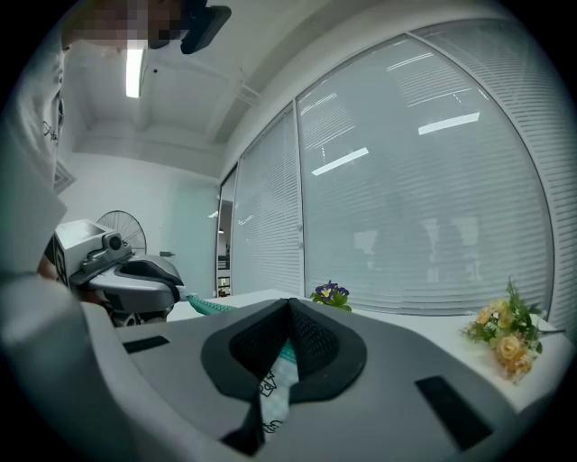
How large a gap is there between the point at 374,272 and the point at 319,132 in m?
0.817

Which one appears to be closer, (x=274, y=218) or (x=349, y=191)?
(x=349, y=191)

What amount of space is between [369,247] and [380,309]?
0.247 meters

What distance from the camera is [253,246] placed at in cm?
112.8

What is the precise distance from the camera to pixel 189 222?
75.35 inches

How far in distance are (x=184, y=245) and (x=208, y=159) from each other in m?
1.684

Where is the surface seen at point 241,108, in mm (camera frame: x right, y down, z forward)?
(-844, -2136, 1832)

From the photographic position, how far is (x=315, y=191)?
0.709 m

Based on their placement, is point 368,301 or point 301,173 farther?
point 301,173

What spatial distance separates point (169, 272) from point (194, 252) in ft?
7.492

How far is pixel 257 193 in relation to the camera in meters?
1.194

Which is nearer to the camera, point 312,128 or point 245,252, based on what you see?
point 312,128

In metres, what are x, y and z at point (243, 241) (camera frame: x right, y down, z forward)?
(-0.445, 0.100, 1.288)

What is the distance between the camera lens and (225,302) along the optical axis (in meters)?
0.566

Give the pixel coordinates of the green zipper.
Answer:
[209, 306]

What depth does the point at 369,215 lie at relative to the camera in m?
0.500

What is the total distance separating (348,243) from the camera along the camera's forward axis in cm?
55.7

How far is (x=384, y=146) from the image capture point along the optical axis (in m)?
0.449
